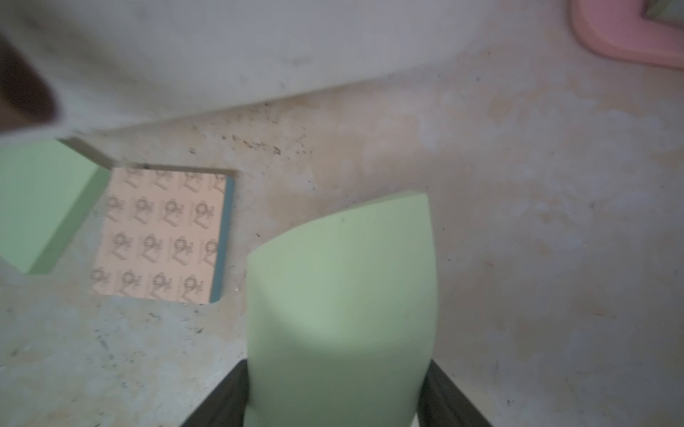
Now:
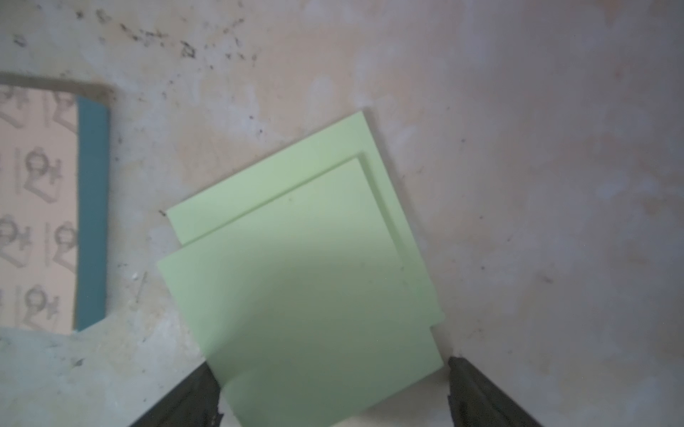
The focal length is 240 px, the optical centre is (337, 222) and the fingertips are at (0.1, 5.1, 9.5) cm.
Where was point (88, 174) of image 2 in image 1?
[225, 213]
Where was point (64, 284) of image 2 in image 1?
[207, 273]
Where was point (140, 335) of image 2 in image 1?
[239, 310]
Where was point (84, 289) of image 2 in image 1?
[216, 277]
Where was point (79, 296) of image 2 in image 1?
[214, 281]
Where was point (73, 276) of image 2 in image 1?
[212, 268]
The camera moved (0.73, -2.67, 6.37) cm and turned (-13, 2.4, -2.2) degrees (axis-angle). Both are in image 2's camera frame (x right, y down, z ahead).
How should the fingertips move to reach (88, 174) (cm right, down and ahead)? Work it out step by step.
In image 1: (225, 213)
Lens distortion: small
Corrected for the turn = (225, 213) rotated by (13, -2.4, 2.2) degrees = (209, 151)
Parallax in x = 209 - 88 = 121 px
Pixels from centre = 209 - 337 = -128 px
Depth = (focal length × move right - pixels from centre × move ahead) / parallax = (240 × 0.73 - (-128) × 6.37) / 121 = (175.2 - (-815.36)) / 121 = 990.56 / 121 = 8.2 cm
Right of the camera = (x - centre x) × depth / focal length = (88 - 337) × 8.2 / 240 = -8.5 cm
Down from the camera = (y - centre y) × depth / focal length = (174 - 222) × 8.2 / 240 = -1.6 cm
From the fingertips = (right, down, depth) - fingertips = (-8.5, -1.6, 8.2) - (0.1, 5.1, 9.5) = (-8.6, -6.7, -1.3) cm
If I closed now, would that point be between the fingertips? no
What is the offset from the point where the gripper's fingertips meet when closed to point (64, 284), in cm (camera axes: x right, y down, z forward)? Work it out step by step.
In image 1: (207, 273)
Lens distortion: small
Corrected for the turn = (207, 273) rotated by (13, -2.4, 2.2) degrees = (196, 213)
Parallax in x = 196 - 64 = 132 px
Pixels from centre = 196 - 337 = -141 px
Depth = (focal length × move right - pixels from centre × move ahead) / parallax = (240 × 0.73 - (-141) × 6.37) / 132 = (175.2 - (-898.17)) / 132 = 1073.37 / 132 = 8.1 cm
Right of the camera ≈ -9.3 cm
Down from the camera ≈ 1.9 cm
From the fingertips = (right, down, depth) - fingertips = (-9.3, 1.9, 8.1) - (0.1, 5.1, 9.5) = (-9.4, -3.2, -1.4) cm
If I closed now, would that point be between the fingertips? no
